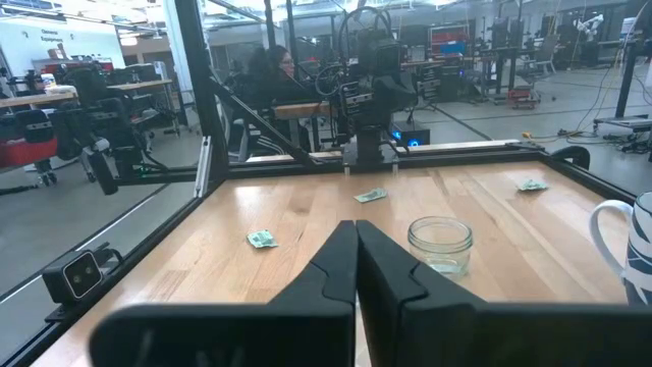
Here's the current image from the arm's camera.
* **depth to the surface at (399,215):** 54.2 centimeters
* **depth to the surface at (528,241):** 43.8 centimeters
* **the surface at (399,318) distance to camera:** 6.3 centimeters
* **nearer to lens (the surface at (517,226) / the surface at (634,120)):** The surface at (517,226)
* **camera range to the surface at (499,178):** 65.1 centimeters
